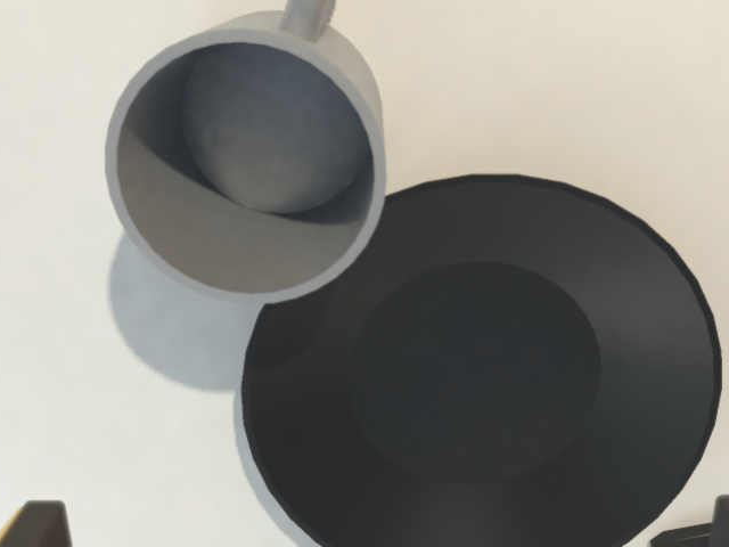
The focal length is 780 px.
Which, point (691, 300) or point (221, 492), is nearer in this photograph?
point (691, 300)

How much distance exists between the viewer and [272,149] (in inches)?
10.45

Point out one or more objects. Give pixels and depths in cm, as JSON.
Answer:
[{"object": "plug", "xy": [684, 537], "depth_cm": 32.2}, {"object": "plate", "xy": [486, 375], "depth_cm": 29.7}, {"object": "mug", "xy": [251, 156], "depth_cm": 26.6}]

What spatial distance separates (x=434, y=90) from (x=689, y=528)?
21.2 cm

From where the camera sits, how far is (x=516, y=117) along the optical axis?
10.41 inches

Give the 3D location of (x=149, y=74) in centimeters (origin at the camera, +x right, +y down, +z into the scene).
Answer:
(-5.1, -4.7, 18.6)

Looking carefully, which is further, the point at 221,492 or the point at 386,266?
the point at 221,492

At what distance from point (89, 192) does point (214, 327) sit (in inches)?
2.61

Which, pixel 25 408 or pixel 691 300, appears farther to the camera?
pixel 25 408

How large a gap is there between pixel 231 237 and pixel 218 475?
0.123 meters

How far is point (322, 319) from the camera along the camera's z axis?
11.05 inches

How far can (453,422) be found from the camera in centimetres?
30.5

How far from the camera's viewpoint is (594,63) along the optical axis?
0.258m

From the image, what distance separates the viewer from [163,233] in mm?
214

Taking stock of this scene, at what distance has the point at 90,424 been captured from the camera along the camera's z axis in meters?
0.311

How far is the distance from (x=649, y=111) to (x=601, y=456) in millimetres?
133

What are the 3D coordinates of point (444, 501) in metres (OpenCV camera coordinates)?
(0.032, 0.092, 0.315)

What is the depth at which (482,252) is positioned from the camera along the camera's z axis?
0.276 metres
